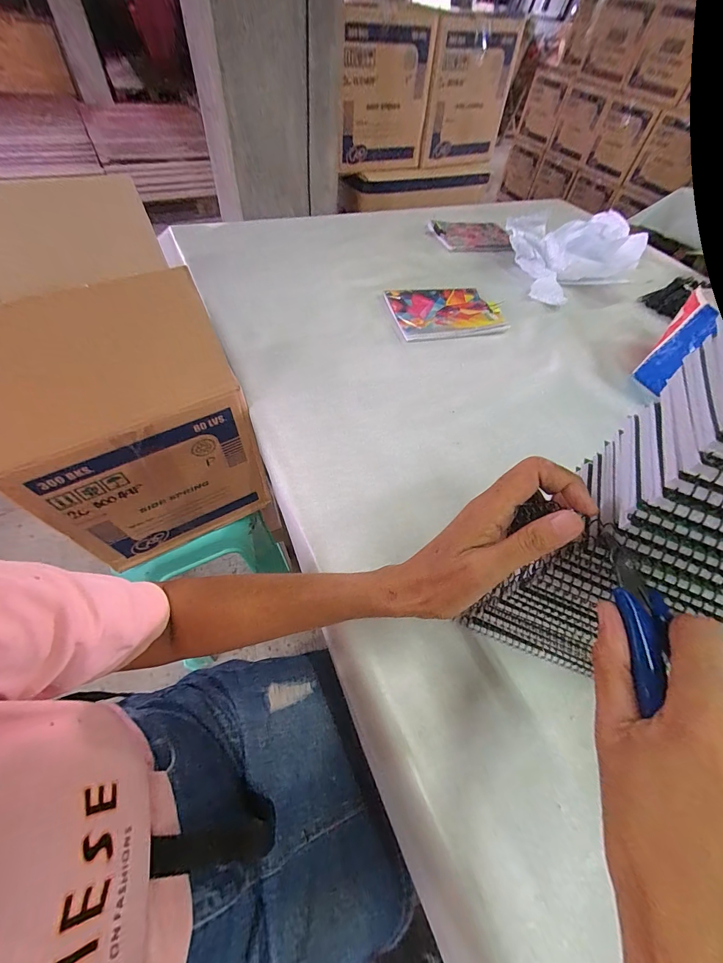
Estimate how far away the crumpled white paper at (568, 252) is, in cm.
78.3
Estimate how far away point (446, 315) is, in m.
0.675
